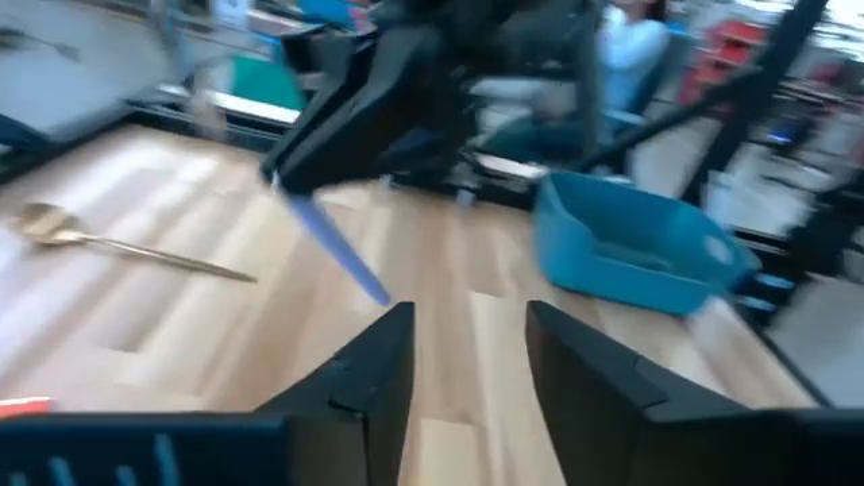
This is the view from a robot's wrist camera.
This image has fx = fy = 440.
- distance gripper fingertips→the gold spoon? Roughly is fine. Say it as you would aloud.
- Thirty-eight centimetres
